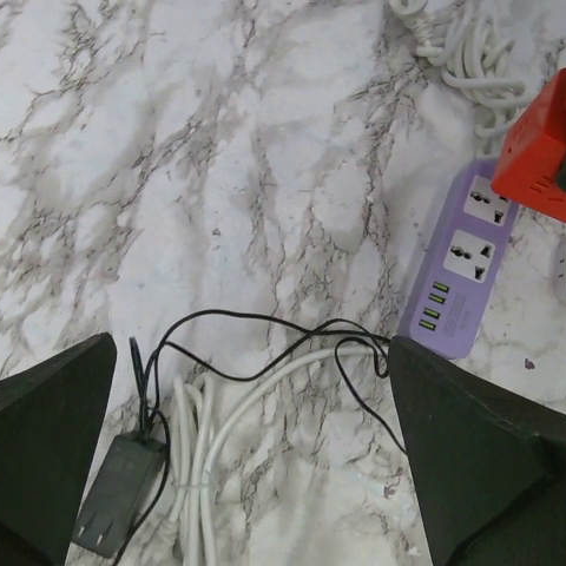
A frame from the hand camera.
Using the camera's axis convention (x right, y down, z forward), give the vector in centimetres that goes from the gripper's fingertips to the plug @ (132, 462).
(-8.7, 9.8, 16.0)

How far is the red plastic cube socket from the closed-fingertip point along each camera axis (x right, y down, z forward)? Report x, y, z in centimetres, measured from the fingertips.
(16.1, -10.3, 11.4)

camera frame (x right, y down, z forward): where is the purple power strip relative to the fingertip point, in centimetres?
(14.6, -2.4, 20.2)

